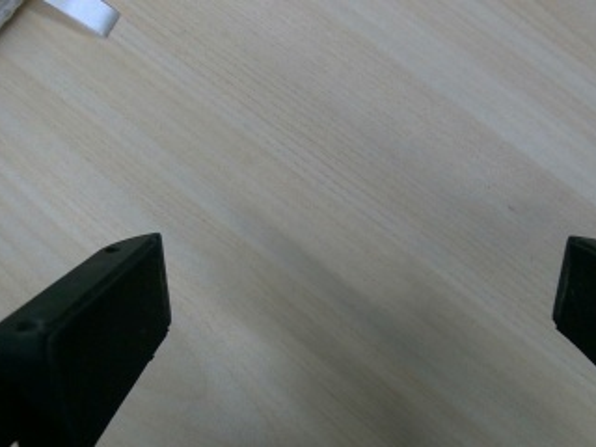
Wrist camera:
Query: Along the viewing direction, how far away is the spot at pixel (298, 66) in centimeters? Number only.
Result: 14.1
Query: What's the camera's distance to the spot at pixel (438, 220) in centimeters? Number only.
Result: 13.2
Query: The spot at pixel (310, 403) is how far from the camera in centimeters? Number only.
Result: 13.2
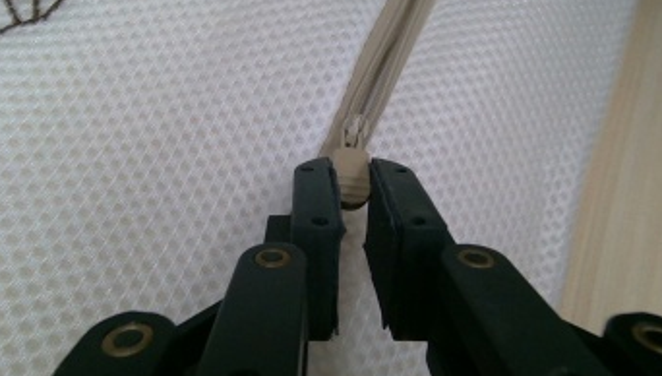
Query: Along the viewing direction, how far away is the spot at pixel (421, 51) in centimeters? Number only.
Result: 14.7
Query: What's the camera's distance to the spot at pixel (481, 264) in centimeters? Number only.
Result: 7.1
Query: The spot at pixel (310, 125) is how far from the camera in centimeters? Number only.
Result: 12.0
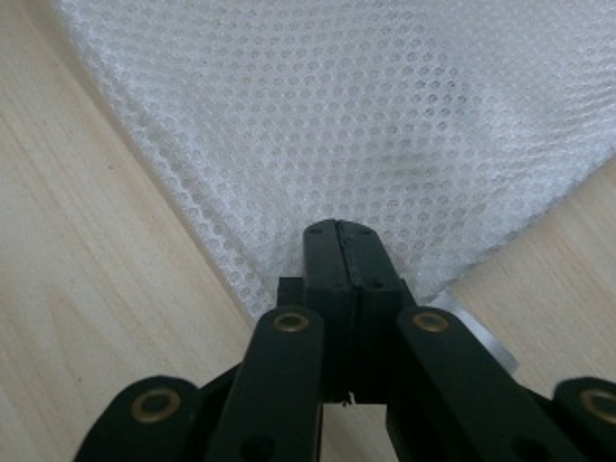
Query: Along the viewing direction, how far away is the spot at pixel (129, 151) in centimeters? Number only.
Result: 11.5
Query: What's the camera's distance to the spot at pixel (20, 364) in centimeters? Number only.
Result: 10.6
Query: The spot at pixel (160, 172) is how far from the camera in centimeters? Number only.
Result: 10.5
